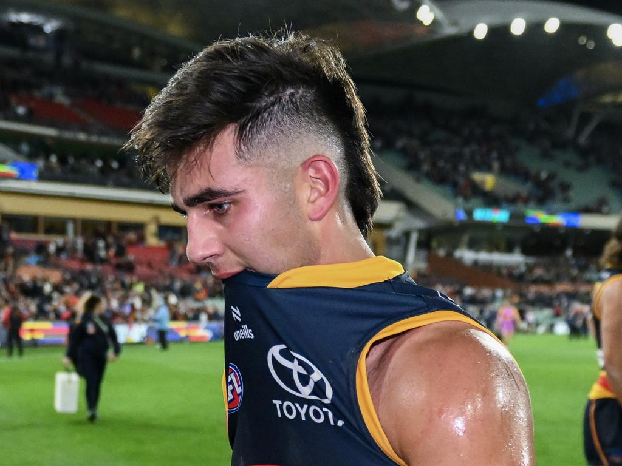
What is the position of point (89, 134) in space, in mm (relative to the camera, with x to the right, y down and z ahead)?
(-12008, -5353, 39719)

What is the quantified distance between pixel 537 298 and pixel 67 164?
26.1 m

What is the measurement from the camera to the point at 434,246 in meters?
52.3

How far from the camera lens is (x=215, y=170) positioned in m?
1.40

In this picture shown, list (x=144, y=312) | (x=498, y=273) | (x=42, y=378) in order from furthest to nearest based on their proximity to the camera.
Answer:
(x=498, y=273) → (x=144, y=312) → (x=42, y=378)

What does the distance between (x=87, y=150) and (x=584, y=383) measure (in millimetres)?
33296

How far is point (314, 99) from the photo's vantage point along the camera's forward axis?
153cm

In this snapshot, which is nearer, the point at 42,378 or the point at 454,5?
the point at 42,378

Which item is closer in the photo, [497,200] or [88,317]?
[88,317]

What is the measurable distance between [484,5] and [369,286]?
42.0 meters

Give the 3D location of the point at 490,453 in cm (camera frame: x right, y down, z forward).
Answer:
(27, 34, 112)

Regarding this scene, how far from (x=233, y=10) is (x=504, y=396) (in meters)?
40.4

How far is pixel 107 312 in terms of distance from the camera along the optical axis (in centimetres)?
2369

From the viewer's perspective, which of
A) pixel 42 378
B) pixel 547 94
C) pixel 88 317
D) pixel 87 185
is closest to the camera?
pixel 88 317

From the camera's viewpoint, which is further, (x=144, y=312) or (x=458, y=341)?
(x=144, y=312)

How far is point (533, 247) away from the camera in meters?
54.0

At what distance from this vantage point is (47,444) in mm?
8828

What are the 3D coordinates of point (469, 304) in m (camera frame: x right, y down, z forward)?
(8.00, 3.59, 36.88)

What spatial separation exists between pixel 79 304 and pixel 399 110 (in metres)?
48.4

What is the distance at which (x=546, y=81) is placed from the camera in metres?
57.4

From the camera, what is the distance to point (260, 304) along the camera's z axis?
1.40 metres

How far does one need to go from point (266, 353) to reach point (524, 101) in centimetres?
6484

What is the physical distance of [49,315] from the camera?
23.7 m
